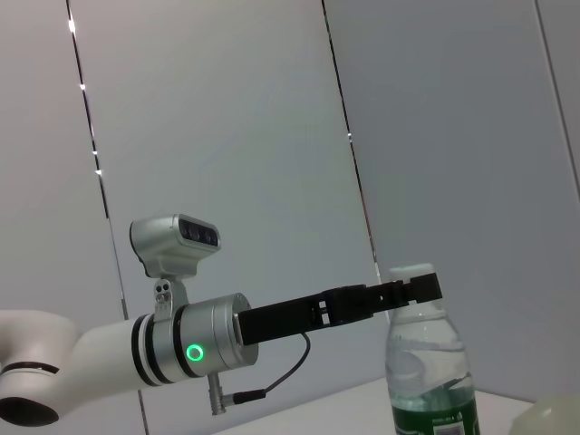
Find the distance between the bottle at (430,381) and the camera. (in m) 0.373 metres
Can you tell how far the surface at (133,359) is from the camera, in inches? 15.8 inches
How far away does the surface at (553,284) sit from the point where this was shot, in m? 0.600 metres
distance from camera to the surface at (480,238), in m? 0.685 metres
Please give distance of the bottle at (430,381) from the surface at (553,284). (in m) 0.298 metres
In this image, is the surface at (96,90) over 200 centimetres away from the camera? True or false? false
